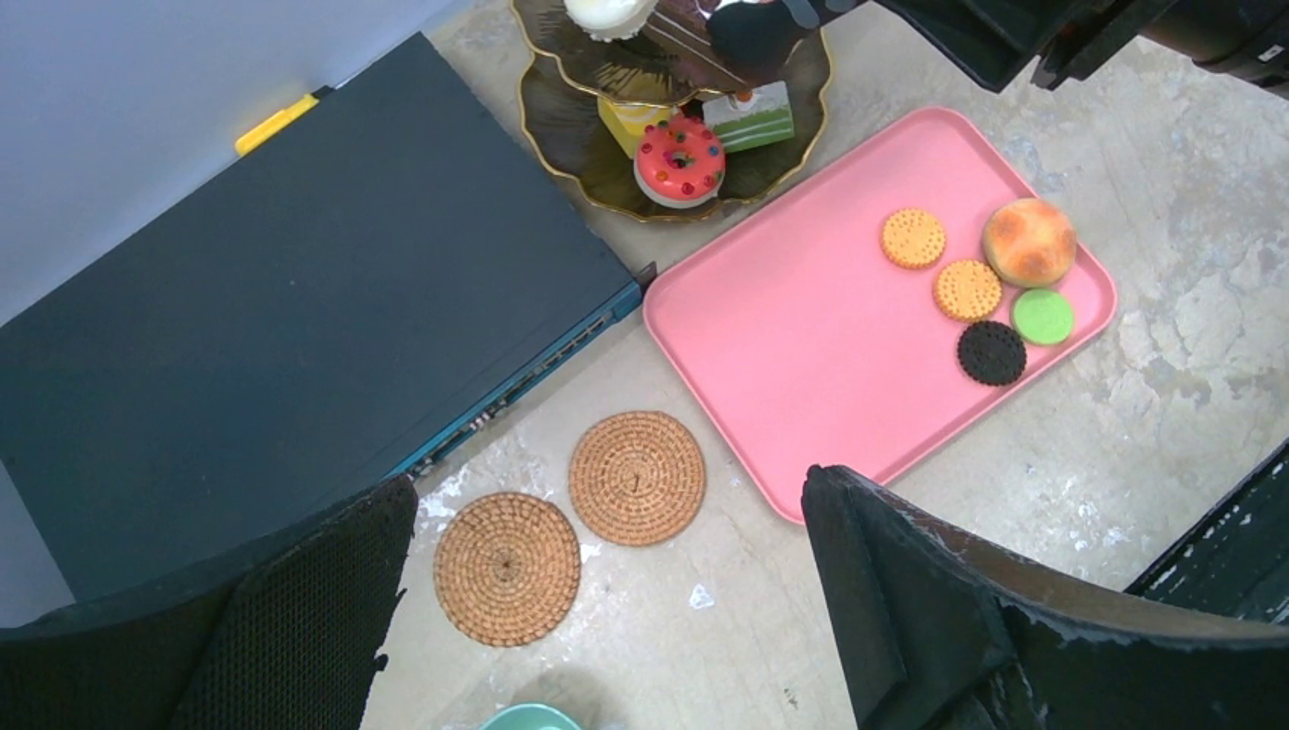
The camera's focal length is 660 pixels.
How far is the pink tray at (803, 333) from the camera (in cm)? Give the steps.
Physical size ~ 22.1 cm
Opposite edges: (798, 187), (965, 426)
Size in pixels = sqrt((965 - 798)**2 + (426 - 187)**2) = 292 px
Depth = focal length * physical size / size in pixels = 660 * 22.1 / 292 = 50.0 cm
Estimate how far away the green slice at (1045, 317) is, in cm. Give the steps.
Physical size ~ 4.3 cm
Opposite edges: (1013, 317), (1073, 317)
Size in pixels = 1073 - 1013 = 60 px
Depth = focal length * physical size / size in pixels = 660 * 4.3 / 60 = 47.3 cm
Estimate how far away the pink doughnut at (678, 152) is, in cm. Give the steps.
Physical size ~ 6.6 cm
Opposite edges: (634, 161), (724, 161)
Size in pixels = 724 - 634 = 90 px
Depth = focal length * physical size / size in pixels = 660 * 6.6 / 90 = 48.4 cm
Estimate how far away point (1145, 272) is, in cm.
49.1
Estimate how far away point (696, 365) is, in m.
0.494
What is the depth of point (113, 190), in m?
0.538
